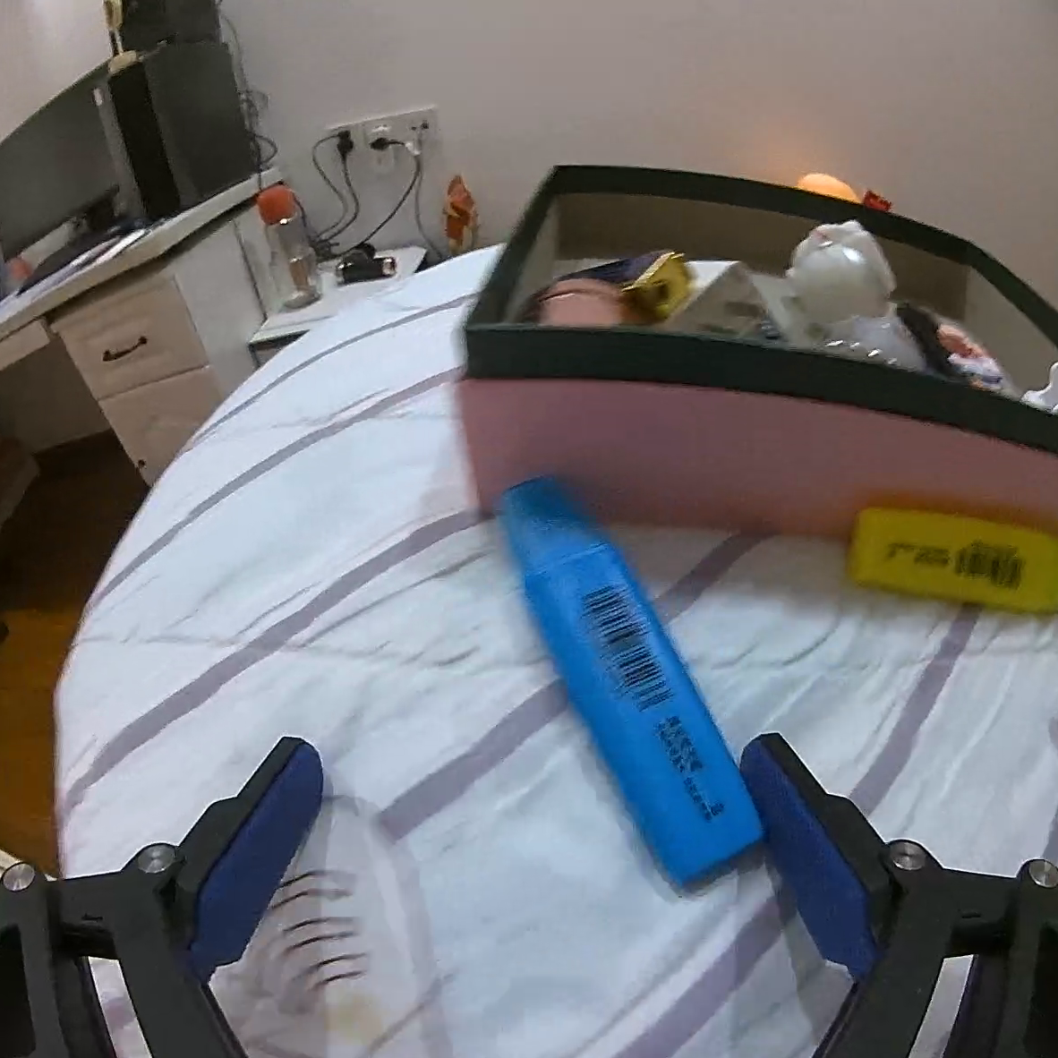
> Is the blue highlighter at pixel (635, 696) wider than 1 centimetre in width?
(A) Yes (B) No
A
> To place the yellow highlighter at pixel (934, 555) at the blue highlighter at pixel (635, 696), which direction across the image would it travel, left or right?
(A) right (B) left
B
